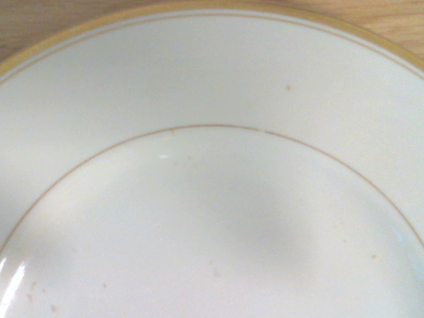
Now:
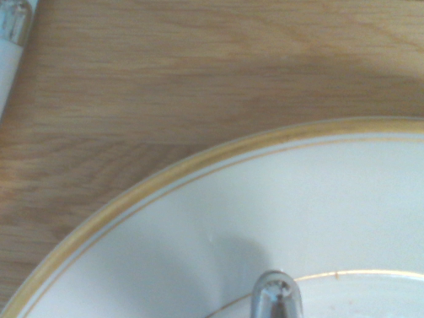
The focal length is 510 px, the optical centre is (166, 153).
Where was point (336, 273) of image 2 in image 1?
[172, 130]
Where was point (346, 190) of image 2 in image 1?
[169, 55]
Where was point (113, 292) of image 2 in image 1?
out of view
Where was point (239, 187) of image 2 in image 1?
[85, 56]
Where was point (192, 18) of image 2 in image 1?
out of view
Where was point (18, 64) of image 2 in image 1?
out of view
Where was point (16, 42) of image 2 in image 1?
out of view
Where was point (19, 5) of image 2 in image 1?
out of view
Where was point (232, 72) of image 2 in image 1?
out of view
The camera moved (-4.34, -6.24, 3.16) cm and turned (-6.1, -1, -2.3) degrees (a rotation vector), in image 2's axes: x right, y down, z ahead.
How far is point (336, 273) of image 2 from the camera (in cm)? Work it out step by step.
Match in image 1: (172, 130)
Lens distortion: small
With the camera's turn undone = (172, 130) rotated by (6.1, 1, 2.3) degrees = (183, 76)
Shift in y = 76 − 273 = -197 px
Pixels from centre = 76 − 153 = -77 px
Depth = (focal length × move down − pixels from centre × move ahead) / shift = (510 × (-6.24) − (-77) × 3.16) / (-197) = (-3182.4 − (-243.32)) / (-197) = -2939.08 / (-197) = 14.9 cm
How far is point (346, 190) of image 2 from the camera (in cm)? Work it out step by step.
Match in image 1: (169, 55)
Lens distortion: small
With the camera's turn undone = (169, 55) rotated by (6.1, 1, 2.3) degrees = (183, -2)
Shift in y = -2 − 190 = -192 px
Pixels from centre = -2 − 153 = -155 px
Depth = (focal length × move down − pixels from centre × move ahead) / shift = (510 × (-6.24) − (-155) × 3.16) / (-192) = (-3182.4 − (-489.8)) / (-192) = -2692.6 / (-192) = 14.0 cm
